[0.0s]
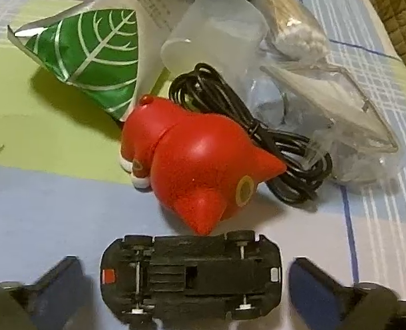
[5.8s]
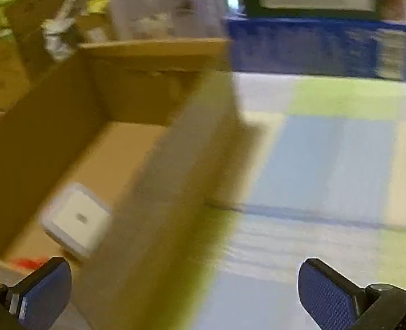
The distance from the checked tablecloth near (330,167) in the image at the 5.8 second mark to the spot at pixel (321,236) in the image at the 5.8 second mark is 3.9 inches.
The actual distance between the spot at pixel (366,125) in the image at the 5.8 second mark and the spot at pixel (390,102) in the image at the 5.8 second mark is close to 2.5 inches.
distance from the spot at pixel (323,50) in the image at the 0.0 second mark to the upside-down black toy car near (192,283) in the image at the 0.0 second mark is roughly 7.8 inches
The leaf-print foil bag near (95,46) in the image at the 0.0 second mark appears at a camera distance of 8.6 inches.
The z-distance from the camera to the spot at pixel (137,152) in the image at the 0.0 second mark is 7.5 inches.
